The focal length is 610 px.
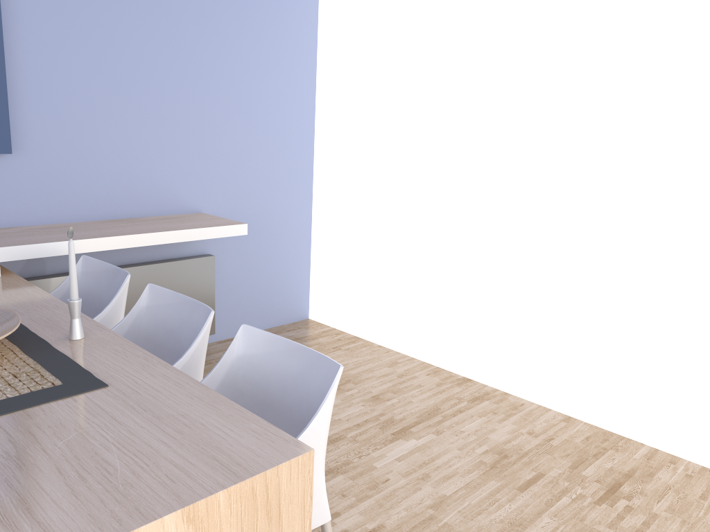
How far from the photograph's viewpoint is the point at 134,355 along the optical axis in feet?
5.84

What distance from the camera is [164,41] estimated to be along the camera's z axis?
10.9 ft

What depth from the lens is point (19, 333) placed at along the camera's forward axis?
190cm

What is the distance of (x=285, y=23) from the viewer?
386cm

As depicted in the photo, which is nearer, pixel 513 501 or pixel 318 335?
pixel 513 501

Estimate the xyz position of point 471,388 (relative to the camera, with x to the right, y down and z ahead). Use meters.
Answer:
(0.64, 0.68, 3.41)

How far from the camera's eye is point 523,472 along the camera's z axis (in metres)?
2.60

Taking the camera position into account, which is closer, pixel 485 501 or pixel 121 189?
pixel 485 501

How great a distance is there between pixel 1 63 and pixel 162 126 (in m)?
0.85

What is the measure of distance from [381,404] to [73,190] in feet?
6.29

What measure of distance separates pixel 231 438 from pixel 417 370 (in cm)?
239

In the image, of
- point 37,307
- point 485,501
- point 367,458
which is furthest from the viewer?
point 367,458

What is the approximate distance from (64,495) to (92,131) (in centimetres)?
245

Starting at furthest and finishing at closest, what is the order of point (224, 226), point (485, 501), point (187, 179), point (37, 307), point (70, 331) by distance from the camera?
point (187, 179) → point (224, 226) → point (485, 501) → point (37, 307) → point (70, 331)

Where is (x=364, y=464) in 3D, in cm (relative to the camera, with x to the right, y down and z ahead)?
(4, 84, 260)

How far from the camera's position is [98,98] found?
313cm

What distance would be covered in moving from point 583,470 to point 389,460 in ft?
2.73

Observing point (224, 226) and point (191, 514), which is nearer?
point (191, 514)

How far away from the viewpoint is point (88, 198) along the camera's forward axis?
320 centimetres

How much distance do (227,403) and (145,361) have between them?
1.20ft

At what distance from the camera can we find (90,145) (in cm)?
315

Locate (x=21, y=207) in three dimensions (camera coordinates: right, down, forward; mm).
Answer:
(-1613, -284, 2977)

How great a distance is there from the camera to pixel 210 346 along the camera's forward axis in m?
3.86
